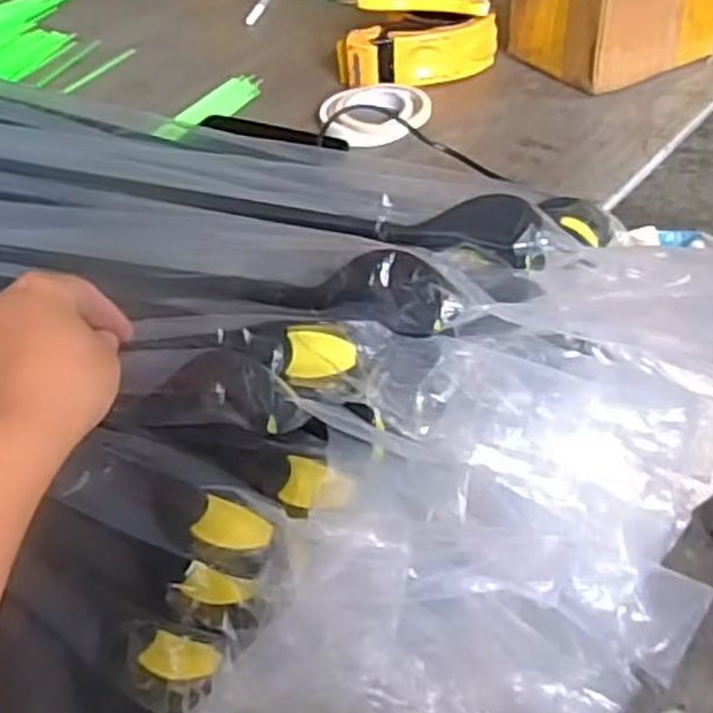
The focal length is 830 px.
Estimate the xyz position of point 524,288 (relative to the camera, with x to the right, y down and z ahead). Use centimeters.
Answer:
(8.9, -3.7, 44.7)

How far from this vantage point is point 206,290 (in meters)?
0.456

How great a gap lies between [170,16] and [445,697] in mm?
968

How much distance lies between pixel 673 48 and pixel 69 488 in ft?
2.371

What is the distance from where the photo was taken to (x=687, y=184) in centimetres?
186.5

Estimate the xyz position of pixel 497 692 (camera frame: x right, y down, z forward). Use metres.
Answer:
(0.059, 0.143, 0.374)

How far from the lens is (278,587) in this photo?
37.8 centimetres

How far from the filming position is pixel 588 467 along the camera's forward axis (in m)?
0.391

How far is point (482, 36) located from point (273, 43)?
0.267 m

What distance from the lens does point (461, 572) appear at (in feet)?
1.251

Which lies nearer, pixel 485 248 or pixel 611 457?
pixel 611 457

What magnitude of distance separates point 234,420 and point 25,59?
0.798 m

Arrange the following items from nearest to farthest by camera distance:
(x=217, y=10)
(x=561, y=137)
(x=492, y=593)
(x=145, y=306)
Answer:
(x=492, y=593) < (x=145, y=306) < (x=561, y=137) < (x=217, y=10)

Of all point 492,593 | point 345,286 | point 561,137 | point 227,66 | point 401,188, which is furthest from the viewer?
point 227,66

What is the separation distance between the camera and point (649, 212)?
189.3 centimetres

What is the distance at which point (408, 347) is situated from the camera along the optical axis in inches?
16.00

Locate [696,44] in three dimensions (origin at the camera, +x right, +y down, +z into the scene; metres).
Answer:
(0.342, -0.316, 0.836)

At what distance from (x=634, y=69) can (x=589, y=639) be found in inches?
24.62

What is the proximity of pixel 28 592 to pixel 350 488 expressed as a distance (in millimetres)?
174

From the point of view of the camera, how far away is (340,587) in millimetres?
379

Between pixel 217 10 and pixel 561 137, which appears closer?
pixel 561 137

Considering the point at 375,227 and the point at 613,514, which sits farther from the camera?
the point at 375,227

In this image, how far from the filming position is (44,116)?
0.759 metres
